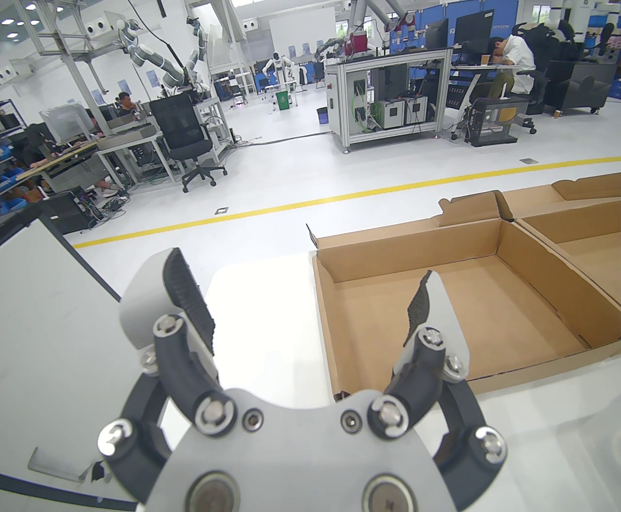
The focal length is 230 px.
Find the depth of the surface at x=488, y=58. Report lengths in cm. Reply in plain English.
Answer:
The surface at x=488, y=58 sits about 215 cm away.
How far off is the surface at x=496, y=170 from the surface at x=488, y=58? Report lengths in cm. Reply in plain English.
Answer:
It's about 126 cm.
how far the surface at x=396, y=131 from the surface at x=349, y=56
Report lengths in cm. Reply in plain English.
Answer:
Best guess: 100 cm.
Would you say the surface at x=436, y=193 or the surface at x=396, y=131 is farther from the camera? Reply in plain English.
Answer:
That would be the surface at x=396, y=131.
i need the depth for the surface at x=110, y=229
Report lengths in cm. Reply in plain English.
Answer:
Close to 245 cm.
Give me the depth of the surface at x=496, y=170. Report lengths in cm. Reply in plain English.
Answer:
Roughly 202 cm.
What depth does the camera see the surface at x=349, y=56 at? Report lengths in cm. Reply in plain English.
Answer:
Estimated at 254 cm.
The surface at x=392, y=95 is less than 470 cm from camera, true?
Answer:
Yes
